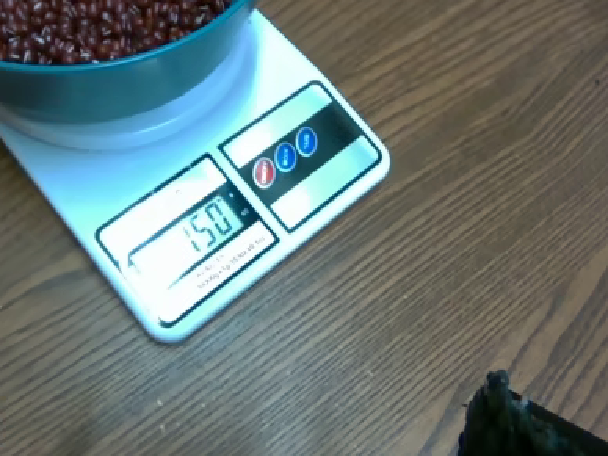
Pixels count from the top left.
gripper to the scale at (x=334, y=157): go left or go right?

I'm going with right.

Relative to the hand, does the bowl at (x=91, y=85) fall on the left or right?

Going by the photo, left.

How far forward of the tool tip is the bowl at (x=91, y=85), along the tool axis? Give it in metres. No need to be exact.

0.11 metres from the fingertips.

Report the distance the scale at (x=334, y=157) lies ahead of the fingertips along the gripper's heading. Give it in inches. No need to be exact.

Around 7 inches to go.

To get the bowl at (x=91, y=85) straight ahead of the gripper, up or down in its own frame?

It's up.

